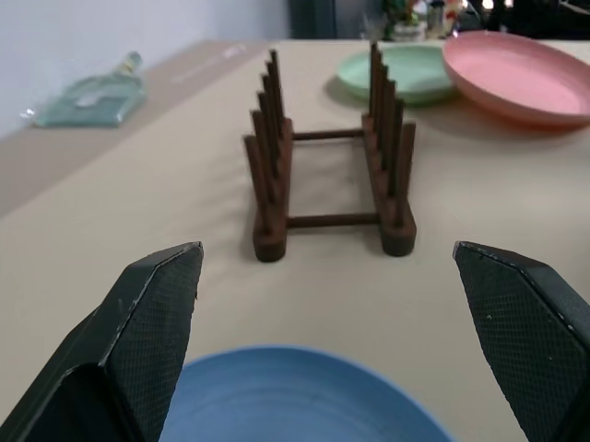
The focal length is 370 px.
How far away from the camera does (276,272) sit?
0.861ft

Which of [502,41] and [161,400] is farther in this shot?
[502,41]

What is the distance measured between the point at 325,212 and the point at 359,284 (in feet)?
0.275

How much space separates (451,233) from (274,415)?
0.181 metres

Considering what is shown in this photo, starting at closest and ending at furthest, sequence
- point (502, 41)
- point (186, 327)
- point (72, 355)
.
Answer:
point (72, 355), point (186, 327), point (502, 41)

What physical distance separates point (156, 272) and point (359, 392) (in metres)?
0.141

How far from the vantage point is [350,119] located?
1.463 feet

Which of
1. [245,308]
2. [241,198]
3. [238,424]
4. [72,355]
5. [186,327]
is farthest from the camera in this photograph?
[241,198]

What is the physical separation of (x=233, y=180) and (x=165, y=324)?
0.971 feet

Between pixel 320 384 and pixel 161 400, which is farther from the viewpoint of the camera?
pixel 320 384

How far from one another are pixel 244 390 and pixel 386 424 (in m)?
0.071

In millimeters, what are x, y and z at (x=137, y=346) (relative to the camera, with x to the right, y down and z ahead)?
(-28, 22, 65)

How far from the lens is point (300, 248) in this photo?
278mm

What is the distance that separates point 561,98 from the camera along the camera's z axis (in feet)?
1.401

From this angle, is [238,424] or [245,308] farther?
[245,308]

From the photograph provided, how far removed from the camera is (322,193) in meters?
0.330

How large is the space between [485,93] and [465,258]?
0.349 metres

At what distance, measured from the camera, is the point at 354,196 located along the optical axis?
323 millimetres

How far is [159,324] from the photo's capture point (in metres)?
0.073

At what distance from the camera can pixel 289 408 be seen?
0.179 meters

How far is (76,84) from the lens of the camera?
605 millimetres

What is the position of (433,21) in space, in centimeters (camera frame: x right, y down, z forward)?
(44.9, -65.5, 116.4)

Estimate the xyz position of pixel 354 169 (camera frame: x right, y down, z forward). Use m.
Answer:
(0.058, -0.052, 0.357)
